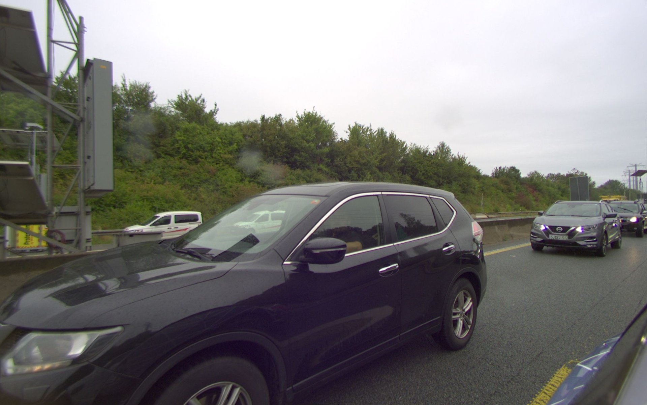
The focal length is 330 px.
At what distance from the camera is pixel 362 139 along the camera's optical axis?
49.1 m

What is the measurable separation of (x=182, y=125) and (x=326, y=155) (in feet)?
64.7

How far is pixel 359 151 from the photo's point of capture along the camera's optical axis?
1784 inches

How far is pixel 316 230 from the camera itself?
368cm

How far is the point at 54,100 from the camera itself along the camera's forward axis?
17.7 ft

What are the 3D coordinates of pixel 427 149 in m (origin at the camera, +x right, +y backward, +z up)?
(19.17, -59.02, 8.28)

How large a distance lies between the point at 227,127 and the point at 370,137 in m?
22.9

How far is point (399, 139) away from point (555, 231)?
164 feet

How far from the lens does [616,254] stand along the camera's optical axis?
30.6 ft

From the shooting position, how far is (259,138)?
37.8 meters

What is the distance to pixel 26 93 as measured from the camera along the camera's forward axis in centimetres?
539

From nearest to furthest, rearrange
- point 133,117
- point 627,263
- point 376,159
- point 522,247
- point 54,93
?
point 54,93, point 627,263, point 522,247, point 133,117, point 376,159

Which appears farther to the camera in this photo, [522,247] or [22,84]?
[522,247]

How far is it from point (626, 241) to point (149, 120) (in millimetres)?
35775

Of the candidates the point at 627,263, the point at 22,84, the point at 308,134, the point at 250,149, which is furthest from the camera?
the point at 308,134

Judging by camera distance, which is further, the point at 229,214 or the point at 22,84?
the point at 22,84

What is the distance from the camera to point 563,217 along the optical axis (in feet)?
31.8

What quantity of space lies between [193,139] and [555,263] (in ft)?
108

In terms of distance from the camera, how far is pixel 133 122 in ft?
103

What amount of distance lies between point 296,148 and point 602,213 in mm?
32323

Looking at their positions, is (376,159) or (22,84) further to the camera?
(376,159)

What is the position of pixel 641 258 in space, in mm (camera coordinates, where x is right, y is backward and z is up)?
(8564, -8888, -1526)

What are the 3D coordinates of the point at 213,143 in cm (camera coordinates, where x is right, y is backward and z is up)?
(-1120, -3560, 565)
